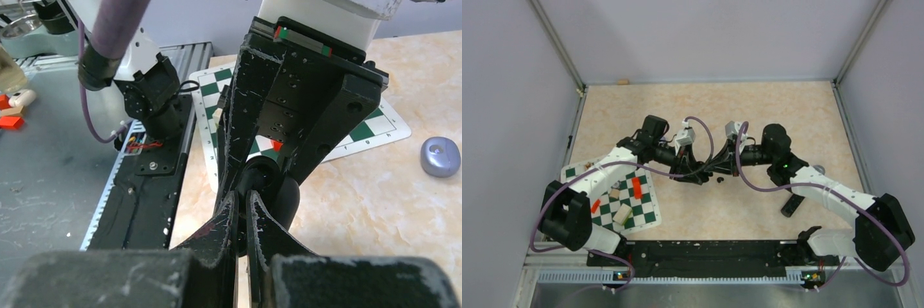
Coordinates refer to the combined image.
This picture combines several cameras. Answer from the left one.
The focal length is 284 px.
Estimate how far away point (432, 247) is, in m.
0.343
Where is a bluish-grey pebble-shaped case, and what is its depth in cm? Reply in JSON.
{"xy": [441, 157], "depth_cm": 38.9}
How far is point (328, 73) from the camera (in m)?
0.143
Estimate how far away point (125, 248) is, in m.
0.398
